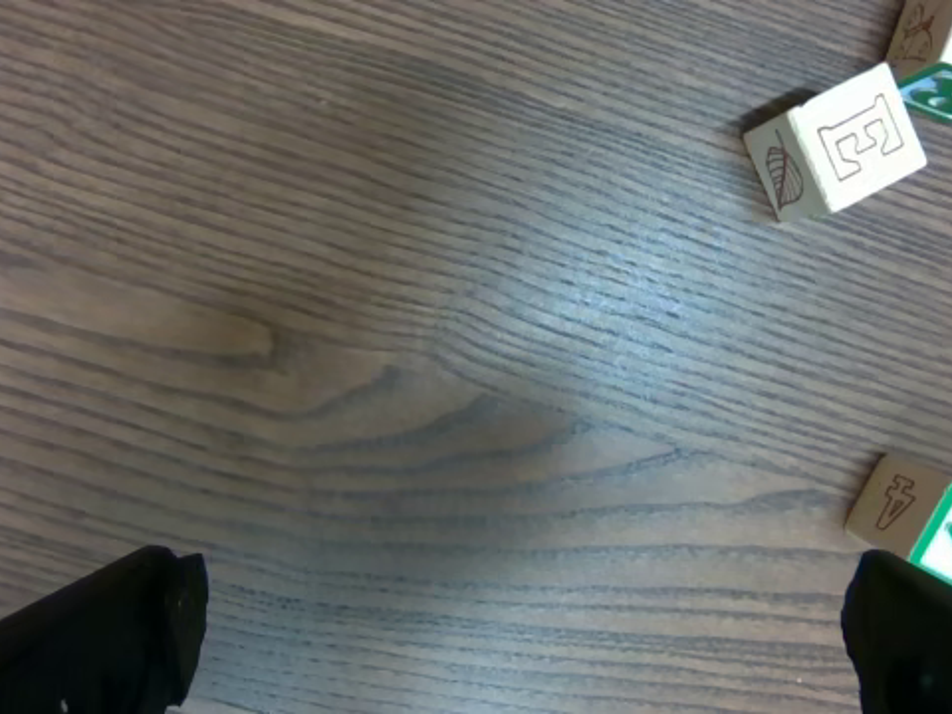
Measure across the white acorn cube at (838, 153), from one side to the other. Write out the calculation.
Real size: about 3.0 cm
Edge pixels: (811, 99), (861, 198)
Size in the image = sqrt((861 - 811)^2 + (198 - 99)^2) = 111 px
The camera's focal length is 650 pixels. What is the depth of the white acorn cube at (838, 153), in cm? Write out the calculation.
Depth = focal length * real size / size in the image = 650 * 3.0 / 111 = 17.6 cm
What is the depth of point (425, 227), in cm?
19.6
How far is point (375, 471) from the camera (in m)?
0.20
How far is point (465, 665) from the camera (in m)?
0.21
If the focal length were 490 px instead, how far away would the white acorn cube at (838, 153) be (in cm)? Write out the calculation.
Depth = focal length * real size / size in the image = 490 * 3.0 / 111 = 13.2 cm
